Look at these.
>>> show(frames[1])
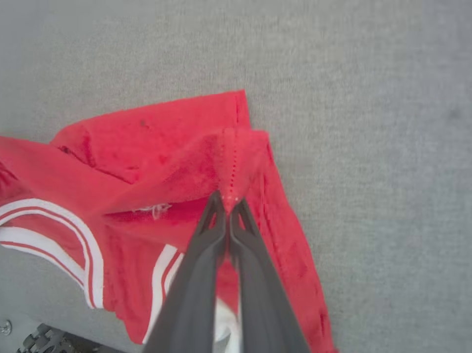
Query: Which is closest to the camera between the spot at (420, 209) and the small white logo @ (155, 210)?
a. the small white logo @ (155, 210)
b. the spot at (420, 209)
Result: b.
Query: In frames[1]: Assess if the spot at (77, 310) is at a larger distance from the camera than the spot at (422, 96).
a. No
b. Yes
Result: b.
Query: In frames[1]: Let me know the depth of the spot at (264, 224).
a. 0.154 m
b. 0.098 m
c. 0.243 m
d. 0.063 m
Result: a.
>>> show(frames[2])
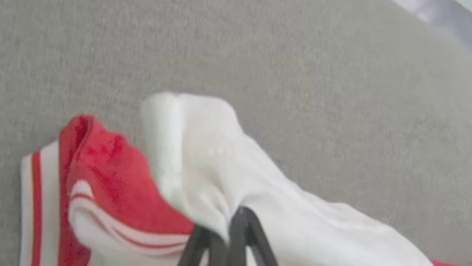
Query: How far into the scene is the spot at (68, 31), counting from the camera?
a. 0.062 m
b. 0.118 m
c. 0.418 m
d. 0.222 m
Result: d.
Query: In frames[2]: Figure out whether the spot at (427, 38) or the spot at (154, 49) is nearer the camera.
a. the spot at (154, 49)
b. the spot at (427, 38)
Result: a.
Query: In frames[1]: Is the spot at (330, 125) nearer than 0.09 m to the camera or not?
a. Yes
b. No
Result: b.
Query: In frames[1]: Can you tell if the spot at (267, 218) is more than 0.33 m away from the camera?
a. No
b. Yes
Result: a.
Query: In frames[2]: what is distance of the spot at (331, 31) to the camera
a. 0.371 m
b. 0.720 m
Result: a.
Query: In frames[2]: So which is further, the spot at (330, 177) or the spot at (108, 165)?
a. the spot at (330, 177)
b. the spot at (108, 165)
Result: a.
